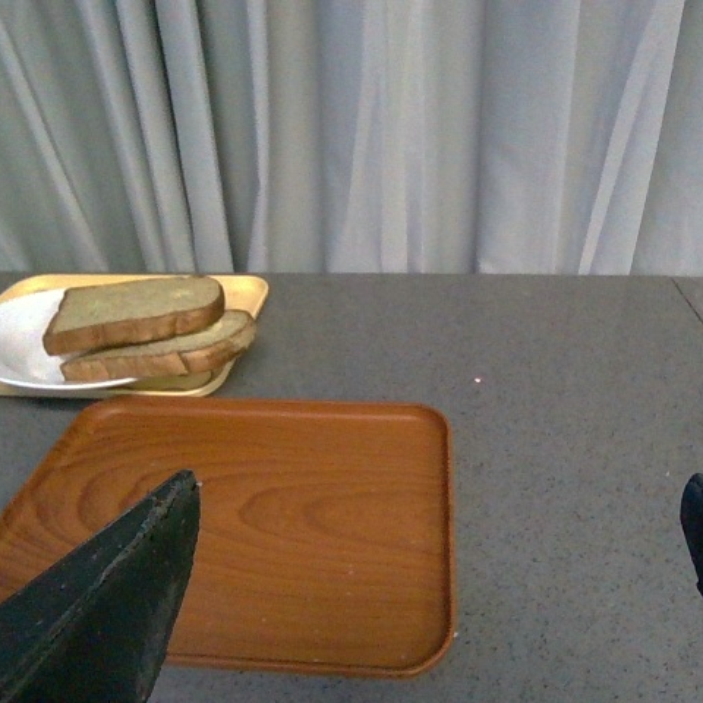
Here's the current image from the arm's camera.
Is the brown wooden tray at (322, 574) less than 100 mm from where the fingers end? Reply YES or NO.
=> NO
